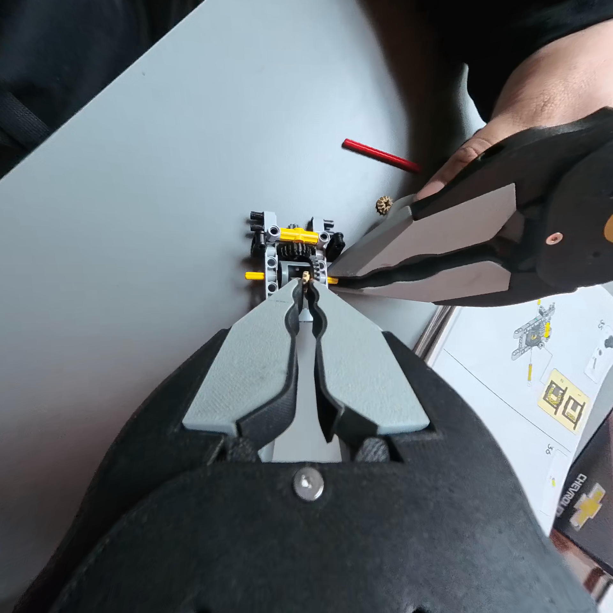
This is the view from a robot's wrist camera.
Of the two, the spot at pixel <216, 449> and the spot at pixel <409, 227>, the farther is the spot at pixel <409, 227>.
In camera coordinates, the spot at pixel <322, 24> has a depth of 0.174 m.
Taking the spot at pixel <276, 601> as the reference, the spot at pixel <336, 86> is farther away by 0.142 m.
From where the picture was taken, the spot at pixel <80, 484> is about 0.152 m away.
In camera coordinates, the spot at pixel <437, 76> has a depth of 0.197 m.
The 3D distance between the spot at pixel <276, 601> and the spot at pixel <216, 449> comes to 0.029 m.
